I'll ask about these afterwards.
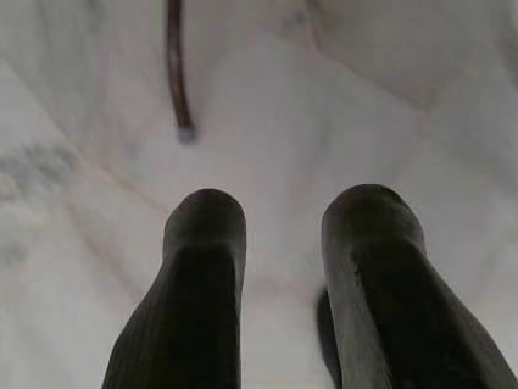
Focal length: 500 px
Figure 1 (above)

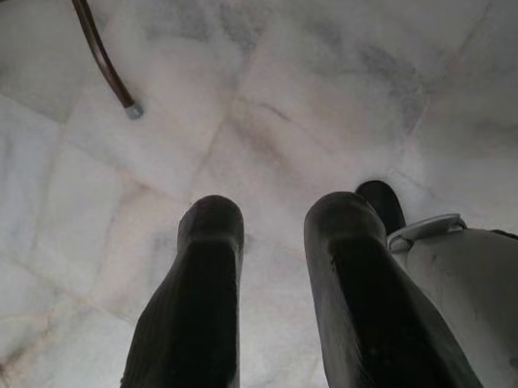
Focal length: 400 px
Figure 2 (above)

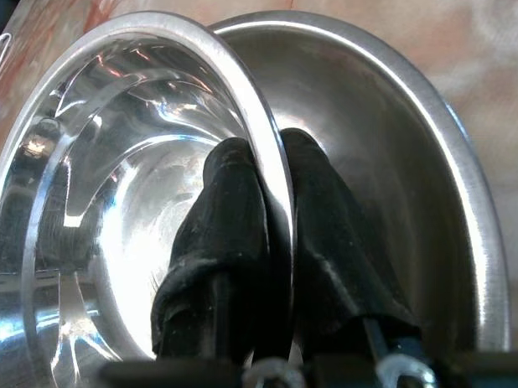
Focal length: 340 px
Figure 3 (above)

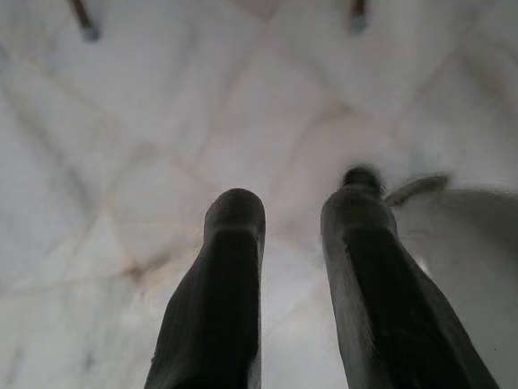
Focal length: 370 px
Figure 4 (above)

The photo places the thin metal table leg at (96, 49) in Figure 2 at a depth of 23 inches.
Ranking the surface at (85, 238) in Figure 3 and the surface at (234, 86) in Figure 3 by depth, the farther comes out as the surface at (85, 238) in Figure 3.
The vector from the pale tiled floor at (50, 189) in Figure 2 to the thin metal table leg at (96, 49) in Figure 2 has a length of 11 inches.
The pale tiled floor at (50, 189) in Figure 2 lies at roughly 28 inches from the camera.
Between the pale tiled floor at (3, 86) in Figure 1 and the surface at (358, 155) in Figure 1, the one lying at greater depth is the pale tiled floor at (3, 86) in Figure 1.
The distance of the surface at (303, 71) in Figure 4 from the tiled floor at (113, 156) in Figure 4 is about 15 inches.
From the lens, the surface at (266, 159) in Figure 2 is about 24 inches away.
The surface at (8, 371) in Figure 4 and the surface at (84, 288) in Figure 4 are 10 inches apart.
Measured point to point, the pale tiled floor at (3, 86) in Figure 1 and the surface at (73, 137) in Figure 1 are 6 inches apart.
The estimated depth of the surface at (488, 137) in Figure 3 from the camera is 4 inches.
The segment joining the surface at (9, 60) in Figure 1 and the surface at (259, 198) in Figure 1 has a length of 18 inches.
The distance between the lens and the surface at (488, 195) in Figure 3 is 3 inches.
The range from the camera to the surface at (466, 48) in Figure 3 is 4 inches.
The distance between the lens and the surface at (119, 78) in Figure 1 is 28 inches.
